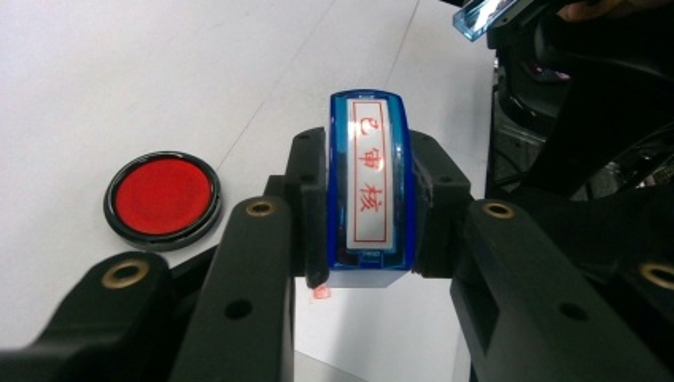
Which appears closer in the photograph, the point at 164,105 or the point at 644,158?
the point at 164,105

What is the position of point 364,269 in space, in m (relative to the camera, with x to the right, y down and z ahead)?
(0.008, 0.022, 0.095)

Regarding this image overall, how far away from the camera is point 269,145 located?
0.872 ft

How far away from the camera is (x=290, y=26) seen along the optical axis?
35.9cm

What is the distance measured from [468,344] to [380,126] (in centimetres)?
6.0

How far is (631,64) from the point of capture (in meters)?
0.25

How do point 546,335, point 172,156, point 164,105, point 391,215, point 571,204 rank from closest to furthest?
point 546,335
point 391,215
point 172,156
point 164,105
point 571,204

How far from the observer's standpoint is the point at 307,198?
0.08 meters

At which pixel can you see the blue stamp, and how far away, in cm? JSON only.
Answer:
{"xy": [369, 187], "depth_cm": 9.5}

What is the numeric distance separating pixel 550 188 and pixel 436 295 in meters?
0.28

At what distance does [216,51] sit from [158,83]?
6.4cm

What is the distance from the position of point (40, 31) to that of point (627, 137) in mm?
540

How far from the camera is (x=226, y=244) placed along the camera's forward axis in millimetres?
67

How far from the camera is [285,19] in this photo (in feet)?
1.19

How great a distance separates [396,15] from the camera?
40.8cm

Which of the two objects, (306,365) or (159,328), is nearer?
(159,328)

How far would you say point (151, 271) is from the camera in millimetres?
60

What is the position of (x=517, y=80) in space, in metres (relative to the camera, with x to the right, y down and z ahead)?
(0.412, -0.248, 0.773)
